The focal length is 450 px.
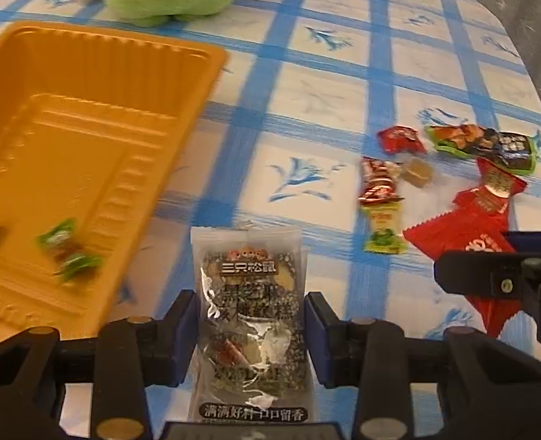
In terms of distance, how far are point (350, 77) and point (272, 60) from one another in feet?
0.27

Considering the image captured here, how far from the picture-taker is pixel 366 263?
304 mm

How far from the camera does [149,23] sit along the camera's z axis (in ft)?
1.47

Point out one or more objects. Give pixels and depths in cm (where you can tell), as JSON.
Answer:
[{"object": "green sweet", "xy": [70, 253], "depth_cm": 26.5}, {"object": "tray", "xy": [168, 51], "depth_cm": 33.5}, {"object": "clear packet", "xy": [248, 323]}]

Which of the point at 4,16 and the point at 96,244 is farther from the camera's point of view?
the point at 4,16

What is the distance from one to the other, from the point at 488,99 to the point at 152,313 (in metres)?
0.41

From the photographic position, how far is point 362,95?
41.6 cm

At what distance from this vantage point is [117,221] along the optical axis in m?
0.30

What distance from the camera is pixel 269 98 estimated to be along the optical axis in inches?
15.59

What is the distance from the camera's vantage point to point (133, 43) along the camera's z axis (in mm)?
335

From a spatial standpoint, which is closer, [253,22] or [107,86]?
[107,86]

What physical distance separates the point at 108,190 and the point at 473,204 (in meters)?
0.28

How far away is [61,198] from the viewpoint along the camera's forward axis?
0.31m

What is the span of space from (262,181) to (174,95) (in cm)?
10.5

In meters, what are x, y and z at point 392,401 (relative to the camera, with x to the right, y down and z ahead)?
(0.020, 0.030, 0.069)

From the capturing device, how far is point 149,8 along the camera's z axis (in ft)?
1.36

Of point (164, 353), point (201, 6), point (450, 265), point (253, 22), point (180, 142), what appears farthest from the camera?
point (253, 22)

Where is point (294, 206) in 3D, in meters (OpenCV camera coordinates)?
(0.017, -0.010, 0.328)
